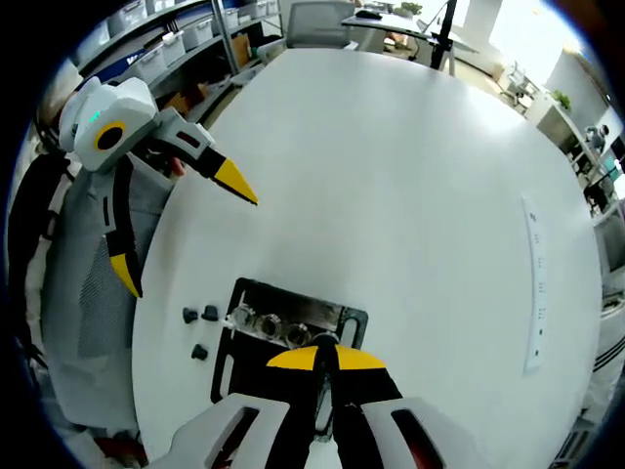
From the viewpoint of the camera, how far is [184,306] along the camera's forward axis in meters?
0.201

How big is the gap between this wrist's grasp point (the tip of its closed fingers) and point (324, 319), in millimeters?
31

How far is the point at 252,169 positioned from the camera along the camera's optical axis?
25.4 centimetres

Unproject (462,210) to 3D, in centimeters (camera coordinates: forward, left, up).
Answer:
(23.1, -18.8, 5.0)

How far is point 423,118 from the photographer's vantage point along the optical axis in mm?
288

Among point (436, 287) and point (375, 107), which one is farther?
point (375, 107)

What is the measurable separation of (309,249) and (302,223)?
3.2cm

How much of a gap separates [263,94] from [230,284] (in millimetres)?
363

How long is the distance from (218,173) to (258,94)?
0.981ft

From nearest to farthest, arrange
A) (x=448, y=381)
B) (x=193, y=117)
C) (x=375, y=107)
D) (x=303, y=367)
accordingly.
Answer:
(x=303, y=367), (x=448, y=381), (x=375, y=107), (x=193, y=117)

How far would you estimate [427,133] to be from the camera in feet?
0.902

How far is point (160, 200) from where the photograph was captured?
9.73 inches

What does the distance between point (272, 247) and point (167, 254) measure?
0.153m

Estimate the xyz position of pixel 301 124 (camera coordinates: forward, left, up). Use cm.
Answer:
(27.9, 3.3, 19.1)

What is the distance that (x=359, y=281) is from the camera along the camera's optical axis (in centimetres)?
20.7

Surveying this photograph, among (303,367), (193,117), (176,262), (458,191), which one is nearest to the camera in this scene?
(303,367)

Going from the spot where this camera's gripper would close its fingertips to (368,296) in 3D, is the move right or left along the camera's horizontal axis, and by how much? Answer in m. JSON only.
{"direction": "right", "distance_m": 0.042}

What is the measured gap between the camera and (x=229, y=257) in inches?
8.57

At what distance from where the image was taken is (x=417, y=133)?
10.79 inches

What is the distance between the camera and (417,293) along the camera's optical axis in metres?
0.202

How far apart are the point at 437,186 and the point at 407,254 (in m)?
0.113

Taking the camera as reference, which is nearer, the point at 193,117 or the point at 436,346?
the point at 436,346

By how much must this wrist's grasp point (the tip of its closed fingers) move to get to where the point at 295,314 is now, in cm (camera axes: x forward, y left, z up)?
(3.1, 2.5, 1.0)

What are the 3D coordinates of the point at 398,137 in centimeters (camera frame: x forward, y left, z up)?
(27.0, -11.6, 16.9)

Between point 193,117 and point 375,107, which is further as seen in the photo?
point 193,117

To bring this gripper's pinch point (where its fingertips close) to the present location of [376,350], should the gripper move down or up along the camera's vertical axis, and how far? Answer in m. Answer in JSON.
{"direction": "down", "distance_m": 0.041}

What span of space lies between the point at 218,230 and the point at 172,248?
76mm
